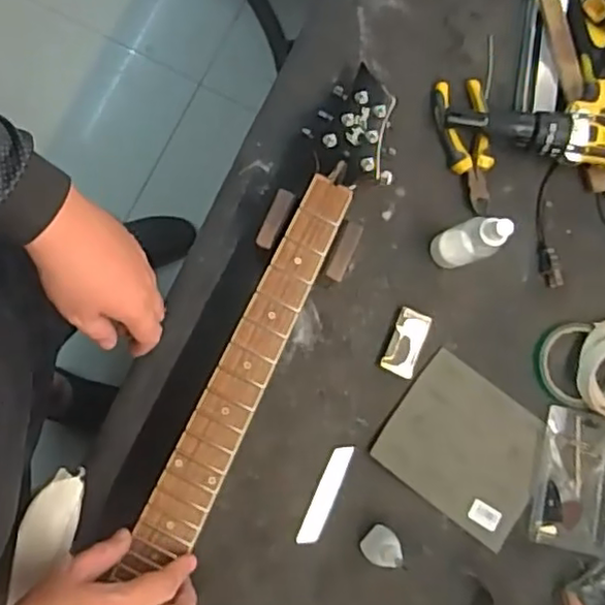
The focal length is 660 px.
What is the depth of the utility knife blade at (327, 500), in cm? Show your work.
Edge pixels: (345, 446), (304, 544)
True size across the line of sight ≈ 11.0 cm
Size in pixels = √((345 - 304)² + (544 - 446)²) = 106 px
Depth = focal length × true size / size in pixels = 660 × 11.0 / 106 = 68.5 cm
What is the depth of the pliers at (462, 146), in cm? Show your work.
Edge pixels: (464, 80), (486, 212)
True size across the line of sight ≈ 15.0 cm
Size in pixels = √((486 - 464)² + (212 - 80)²) = 134 px
Depth = focal length × true size / size in pixels = 660 × 15.0 / 134 = 73.9 cm
